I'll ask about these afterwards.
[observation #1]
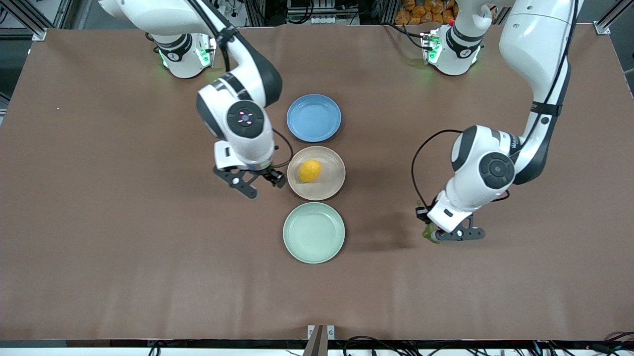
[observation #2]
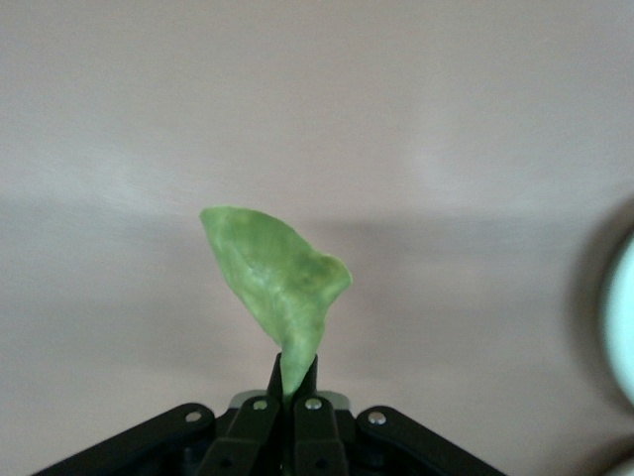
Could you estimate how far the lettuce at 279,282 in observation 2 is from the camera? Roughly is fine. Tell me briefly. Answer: 132 mm or so.
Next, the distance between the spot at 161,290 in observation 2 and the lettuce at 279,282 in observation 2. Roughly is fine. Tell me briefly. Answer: Straight line: 164 mm.
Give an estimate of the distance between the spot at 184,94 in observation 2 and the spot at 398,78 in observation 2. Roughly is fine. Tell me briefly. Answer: Roughly 145 mm.
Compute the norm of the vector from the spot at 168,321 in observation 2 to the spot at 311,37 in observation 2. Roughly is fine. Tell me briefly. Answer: Roughly 217 mm in a straight line.
